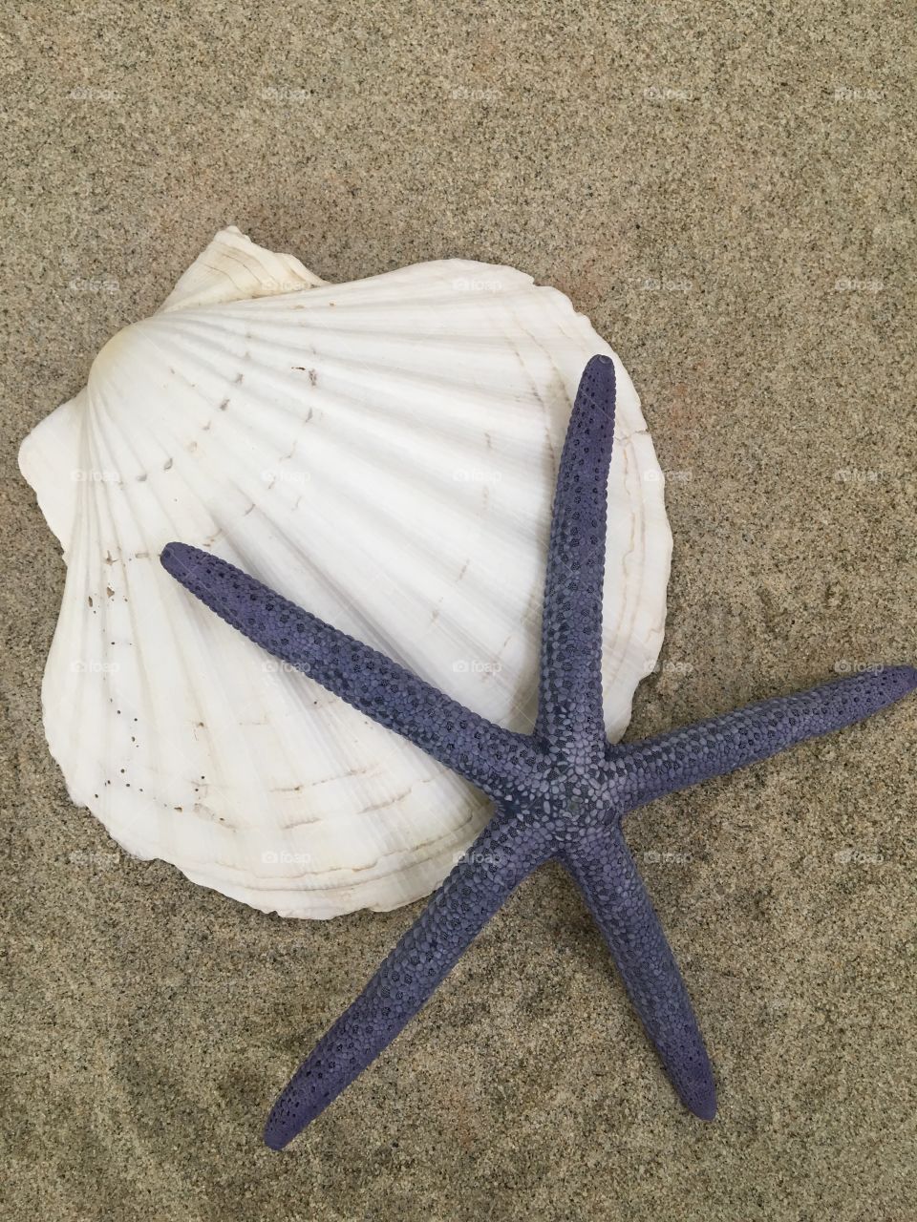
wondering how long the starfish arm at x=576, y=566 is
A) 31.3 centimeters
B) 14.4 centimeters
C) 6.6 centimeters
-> C
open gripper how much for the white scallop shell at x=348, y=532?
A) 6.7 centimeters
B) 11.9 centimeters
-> B
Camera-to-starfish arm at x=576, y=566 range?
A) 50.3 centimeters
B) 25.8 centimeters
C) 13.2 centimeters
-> B
